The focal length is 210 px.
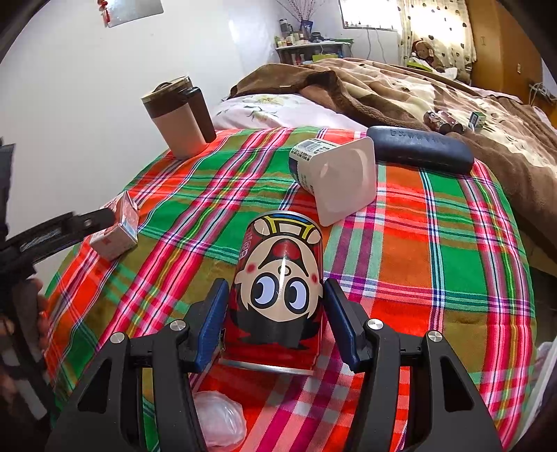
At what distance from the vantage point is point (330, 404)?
0.085m

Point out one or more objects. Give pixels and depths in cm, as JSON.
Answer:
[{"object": "cartoon-face can", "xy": [279, 282], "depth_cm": 9.7}]

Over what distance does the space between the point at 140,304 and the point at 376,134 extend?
0.982ft

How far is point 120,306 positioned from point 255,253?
152 mm

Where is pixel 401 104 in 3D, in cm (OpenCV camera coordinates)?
(38.0, -37.3, 47.0)

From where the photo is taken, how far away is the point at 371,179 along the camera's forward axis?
16.2 centimetres

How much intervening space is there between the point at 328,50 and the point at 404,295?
2.350 meters

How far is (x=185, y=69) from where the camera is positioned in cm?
97.3

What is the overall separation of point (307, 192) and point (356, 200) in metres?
0.049

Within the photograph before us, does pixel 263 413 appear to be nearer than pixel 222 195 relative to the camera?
Yes

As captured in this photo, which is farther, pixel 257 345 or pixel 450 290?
pixel 450 290

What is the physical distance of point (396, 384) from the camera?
0.044 metres

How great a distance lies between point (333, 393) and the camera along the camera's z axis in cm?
8.9

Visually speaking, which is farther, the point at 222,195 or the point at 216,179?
the point at 216,179

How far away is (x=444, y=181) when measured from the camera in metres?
0.171

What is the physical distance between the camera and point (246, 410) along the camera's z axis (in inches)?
3.55

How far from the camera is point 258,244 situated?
11.4 cm

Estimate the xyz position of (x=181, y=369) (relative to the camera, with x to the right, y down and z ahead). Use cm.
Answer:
(-3.0, 4.5, 5.5)
